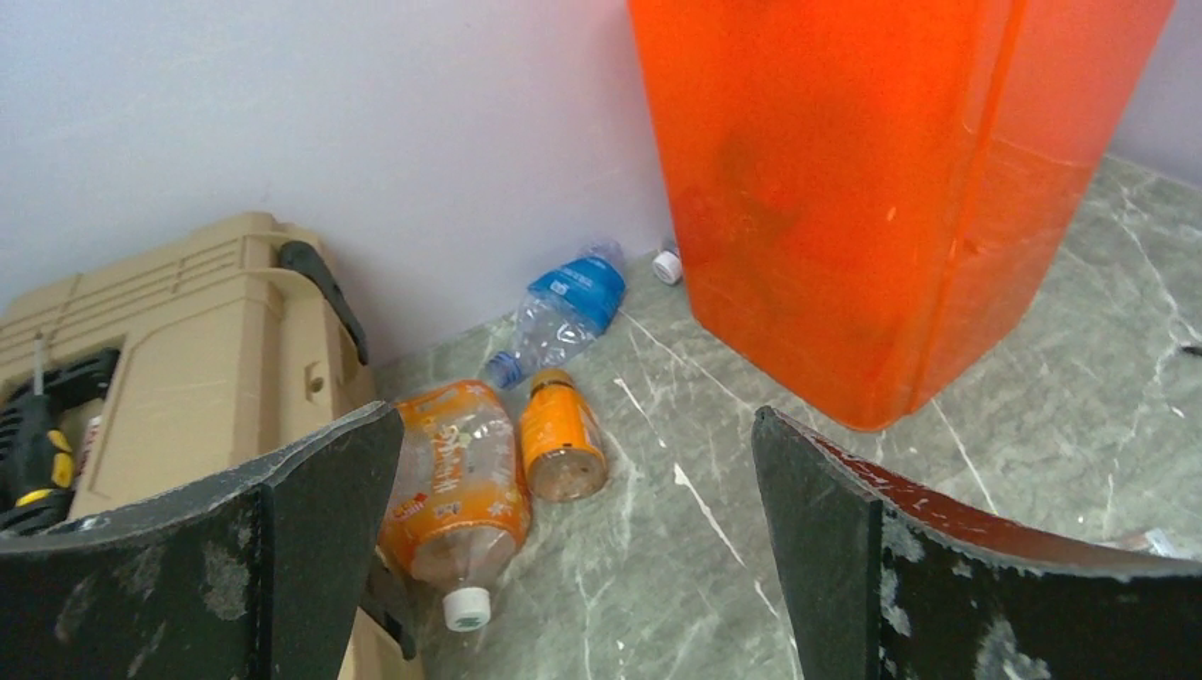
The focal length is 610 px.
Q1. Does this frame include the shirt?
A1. no

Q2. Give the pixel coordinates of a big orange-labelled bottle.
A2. [455, 489]

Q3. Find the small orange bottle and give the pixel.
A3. [560, 441]

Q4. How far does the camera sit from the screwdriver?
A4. approx. 32.3 cm

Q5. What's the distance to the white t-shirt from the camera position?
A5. No white t-shirt in view, so I can't say.

